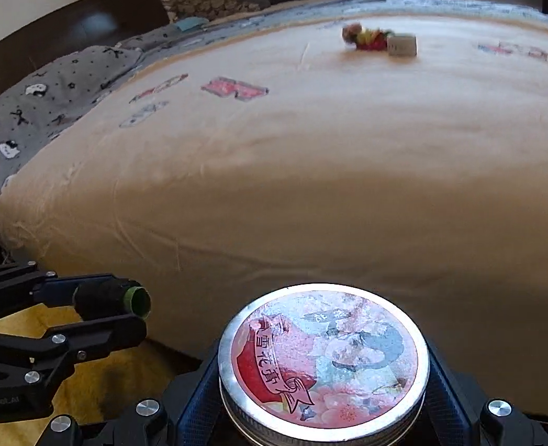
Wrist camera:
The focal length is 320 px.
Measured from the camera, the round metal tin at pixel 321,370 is 9 cm away.
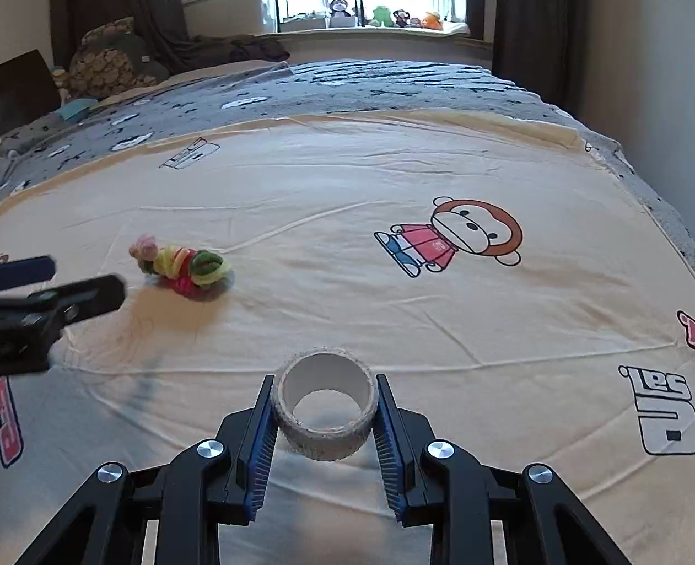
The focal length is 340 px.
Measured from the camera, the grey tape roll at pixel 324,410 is 15 cm away.
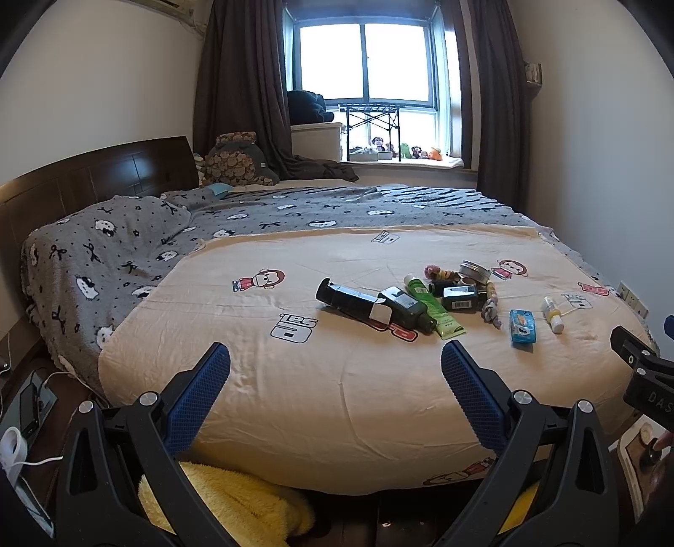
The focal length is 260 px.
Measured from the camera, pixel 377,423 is 26 cm away.
